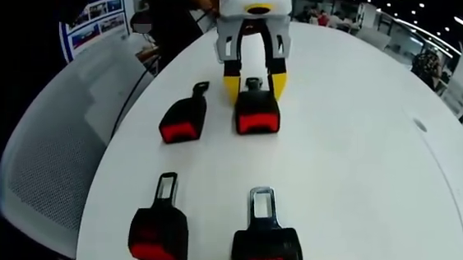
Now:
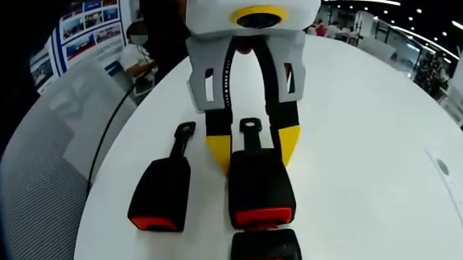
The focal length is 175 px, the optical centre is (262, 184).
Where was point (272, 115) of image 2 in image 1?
[269, 67]
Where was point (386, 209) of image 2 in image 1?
[360, 139]
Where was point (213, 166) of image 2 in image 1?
[224, 104]
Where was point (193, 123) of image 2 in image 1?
[207, 82]
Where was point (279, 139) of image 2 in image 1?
[272, 82]
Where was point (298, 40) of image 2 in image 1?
[285, 21]
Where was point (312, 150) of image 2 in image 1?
[299, 98]
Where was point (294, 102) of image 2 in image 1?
[283, 58]
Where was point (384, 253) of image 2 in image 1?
[359, 167]
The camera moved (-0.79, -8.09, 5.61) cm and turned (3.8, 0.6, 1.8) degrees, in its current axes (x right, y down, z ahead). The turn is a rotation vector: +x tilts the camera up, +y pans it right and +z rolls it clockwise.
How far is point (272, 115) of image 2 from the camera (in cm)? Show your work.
Same point in image 1: (269, 67)
Lens distortion: too large to triangulate
Estimated depth ≈ 15.5 cm
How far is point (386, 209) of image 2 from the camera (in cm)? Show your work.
Same point in image 1: (360, 139)
Lens distortion: too large to triangulate
Estimated depth ≈ 16.1 cm
